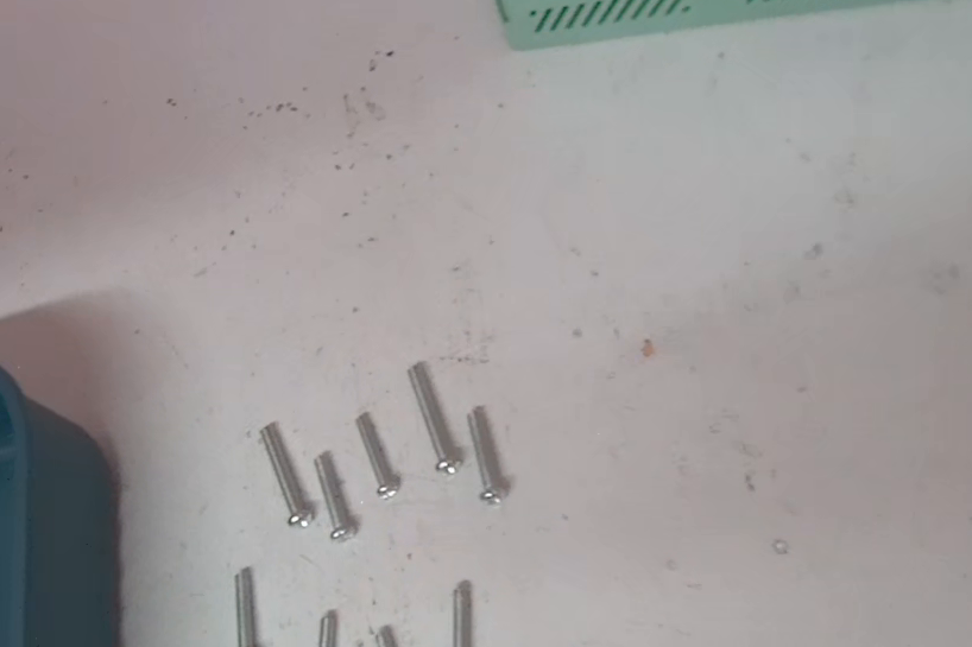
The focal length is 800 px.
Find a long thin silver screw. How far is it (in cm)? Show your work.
Location: (421, 379)
Opposite edges: (419, 364), (451, 473)
Apparent size = √((451 − 419)² + (473 − 364)²) = 114 px
True size ≈ 4.4 cm
Distance from the camera = focal length × true size ÷ apparent size = 800 × 4.4 ÷ 114 = 30.9 cm
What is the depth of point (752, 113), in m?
0.30
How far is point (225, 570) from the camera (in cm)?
31.8
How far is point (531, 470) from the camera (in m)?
0.29
